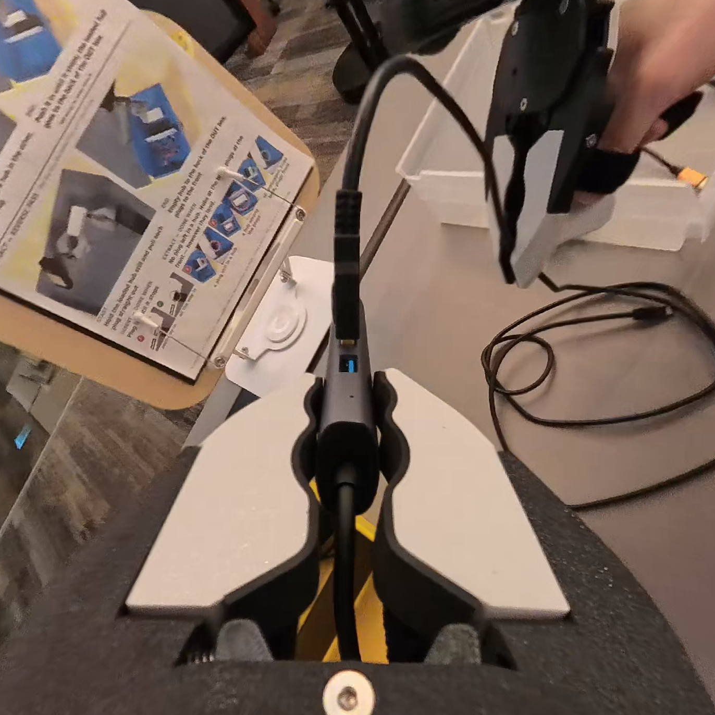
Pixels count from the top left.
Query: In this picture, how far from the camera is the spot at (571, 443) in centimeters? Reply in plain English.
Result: 37.9cm.
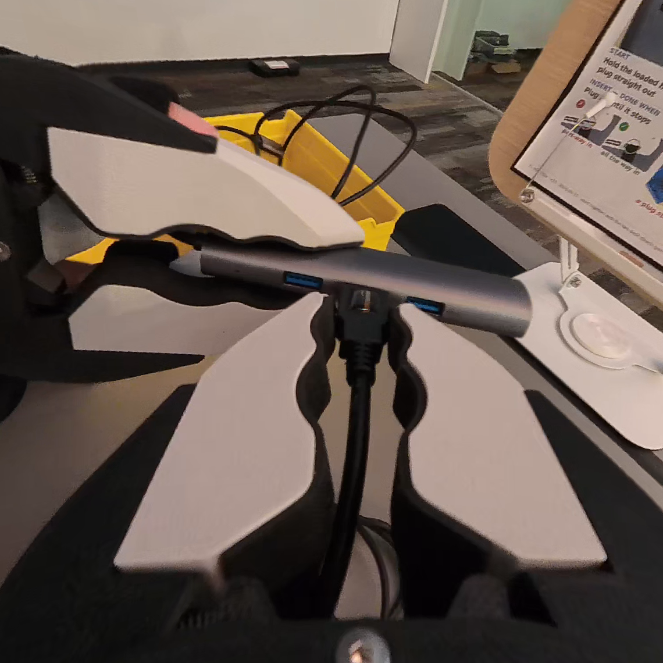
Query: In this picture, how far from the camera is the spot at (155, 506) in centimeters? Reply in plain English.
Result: 7.4cm.
